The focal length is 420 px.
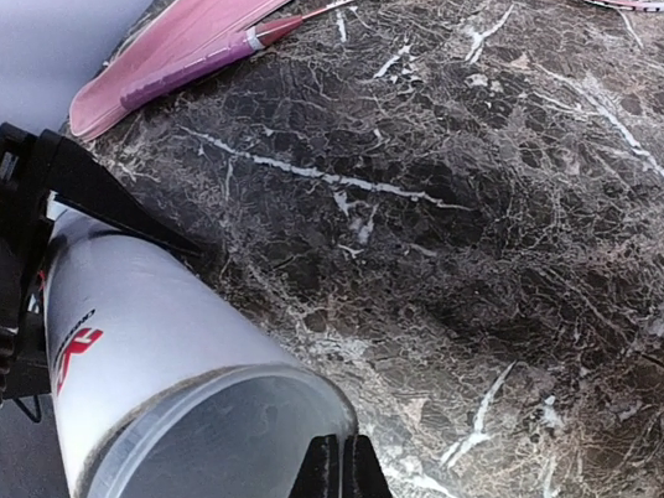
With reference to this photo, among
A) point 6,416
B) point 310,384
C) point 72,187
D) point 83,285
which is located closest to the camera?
point 310,384

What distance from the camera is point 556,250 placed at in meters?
0.225

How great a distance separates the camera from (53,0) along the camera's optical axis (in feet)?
1.416

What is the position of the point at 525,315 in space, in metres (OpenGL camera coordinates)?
(0.110, -0.038, -0.224)

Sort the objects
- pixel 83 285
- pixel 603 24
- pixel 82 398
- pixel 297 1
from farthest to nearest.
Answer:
pixel 297 1 > pixel 603 24 > pixel 83 285 > pixel 82 398

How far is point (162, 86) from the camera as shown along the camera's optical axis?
390mm

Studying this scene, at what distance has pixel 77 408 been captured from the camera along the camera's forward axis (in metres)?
0.068

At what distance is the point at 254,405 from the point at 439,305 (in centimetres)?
16.9

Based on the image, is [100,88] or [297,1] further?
[100,88]

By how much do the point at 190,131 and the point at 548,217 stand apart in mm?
314

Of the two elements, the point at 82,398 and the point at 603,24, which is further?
the point at 603,24

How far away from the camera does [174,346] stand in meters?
0.078

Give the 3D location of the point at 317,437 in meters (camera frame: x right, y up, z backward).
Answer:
(-0.003, -0.043, -0.089)

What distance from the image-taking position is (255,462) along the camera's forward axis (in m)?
0.100

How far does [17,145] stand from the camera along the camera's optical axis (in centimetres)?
12.8

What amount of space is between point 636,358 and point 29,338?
29.9 centimetres

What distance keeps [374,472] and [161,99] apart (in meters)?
0.437

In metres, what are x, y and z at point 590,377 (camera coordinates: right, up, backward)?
(0.143, -0.072, -0.199)

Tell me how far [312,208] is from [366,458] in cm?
22.9

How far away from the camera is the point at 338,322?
10.56 inches

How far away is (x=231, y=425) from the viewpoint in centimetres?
9.8

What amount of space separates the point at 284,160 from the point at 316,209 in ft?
0.175

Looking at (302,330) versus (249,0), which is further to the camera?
(249,0)
